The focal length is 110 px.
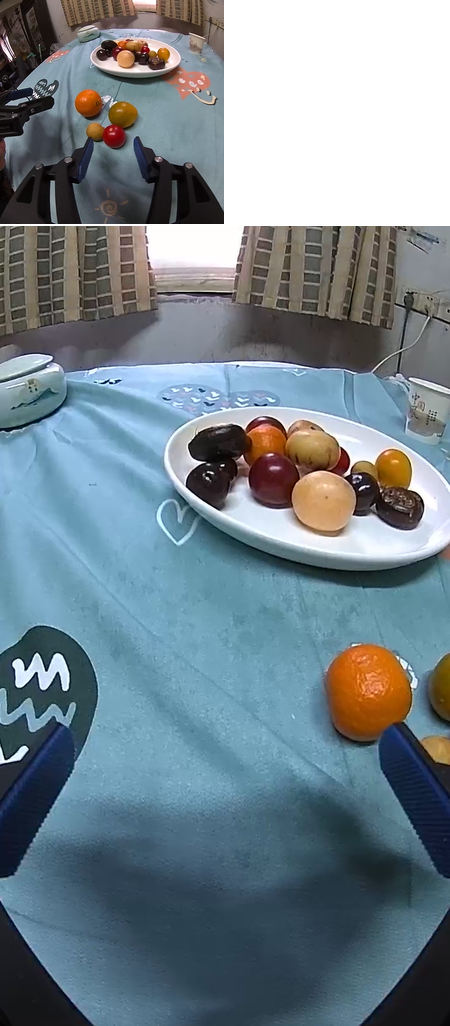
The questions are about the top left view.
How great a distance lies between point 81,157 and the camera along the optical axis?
80mm

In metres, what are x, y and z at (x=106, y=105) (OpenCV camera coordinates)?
(-0.009, -0.011, 0.195)

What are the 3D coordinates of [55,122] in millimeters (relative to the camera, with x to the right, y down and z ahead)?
(-114, 21, 191)

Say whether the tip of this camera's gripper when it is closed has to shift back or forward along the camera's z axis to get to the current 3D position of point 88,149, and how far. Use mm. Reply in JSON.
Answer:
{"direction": "back", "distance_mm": 33}

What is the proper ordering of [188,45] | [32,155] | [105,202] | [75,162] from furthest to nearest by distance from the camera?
[188,45]
[32,155]
[105,202]
[75,162]

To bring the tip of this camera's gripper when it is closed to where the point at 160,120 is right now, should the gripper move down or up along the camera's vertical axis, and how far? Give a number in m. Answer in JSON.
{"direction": "up", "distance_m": 0.024}

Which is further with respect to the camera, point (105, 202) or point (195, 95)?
point (195, 95)

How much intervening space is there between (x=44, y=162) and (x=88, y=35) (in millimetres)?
610

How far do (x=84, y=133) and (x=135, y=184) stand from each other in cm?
11.2

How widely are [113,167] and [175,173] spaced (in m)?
0.089

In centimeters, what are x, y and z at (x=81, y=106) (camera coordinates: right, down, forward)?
(-4.8, -0.9, 16.3)

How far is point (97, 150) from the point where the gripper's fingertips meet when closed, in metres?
0.038

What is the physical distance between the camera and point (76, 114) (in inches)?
7.73

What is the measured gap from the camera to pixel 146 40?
1.018ft

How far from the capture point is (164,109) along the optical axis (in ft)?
0.544

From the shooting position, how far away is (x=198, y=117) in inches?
5.58

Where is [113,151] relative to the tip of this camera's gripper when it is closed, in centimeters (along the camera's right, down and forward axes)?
(-0.2, 1.9, 1.5)

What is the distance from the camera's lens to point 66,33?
1.134 m

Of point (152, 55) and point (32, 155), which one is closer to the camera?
point (32, 155)

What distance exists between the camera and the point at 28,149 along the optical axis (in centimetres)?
16.3

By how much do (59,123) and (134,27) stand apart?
1185 mm

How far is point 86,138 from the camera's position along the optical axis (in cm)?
16.3

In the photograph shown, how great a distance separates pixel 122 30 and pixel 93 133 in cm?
63.9

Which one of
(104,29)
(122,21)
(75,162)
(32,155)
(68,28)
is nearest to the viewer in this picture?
(75,162)

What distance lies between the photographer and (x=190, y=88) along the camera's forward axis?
0.605ft

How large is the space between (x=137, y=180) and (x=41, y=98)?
6.35 inches
